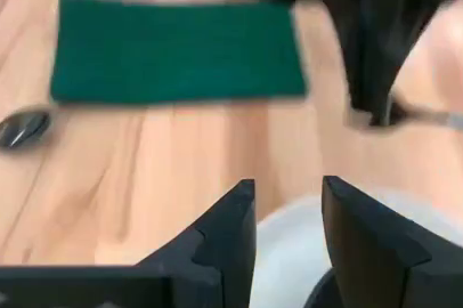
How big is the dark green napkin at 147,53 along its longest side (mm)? 223
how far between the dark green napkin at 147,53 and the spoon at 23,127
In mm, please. 121
